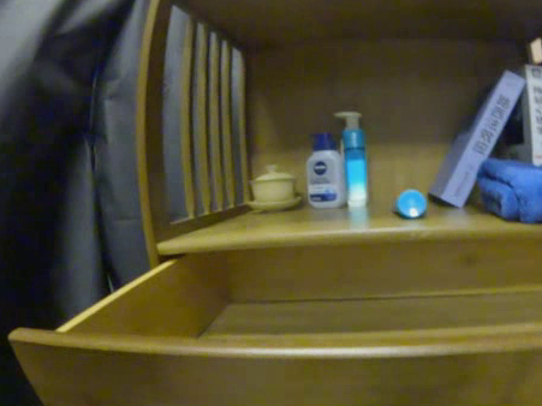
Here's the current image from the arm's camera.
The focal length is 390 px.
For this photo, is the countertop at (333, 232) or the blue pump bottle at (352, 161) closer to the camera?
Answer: It's the countertop.
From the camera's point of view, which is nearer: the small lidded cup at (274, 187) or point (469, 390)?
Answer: It looks like point (469, 390) is nearer.
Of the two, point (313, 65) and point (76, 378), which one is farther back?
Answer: It would be point (313, 65).
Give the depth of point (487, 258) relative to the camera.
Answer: The depth is 16.9 inches.
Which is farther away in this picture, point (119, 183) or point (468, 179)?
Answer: Point (119, 183), it's more distant.
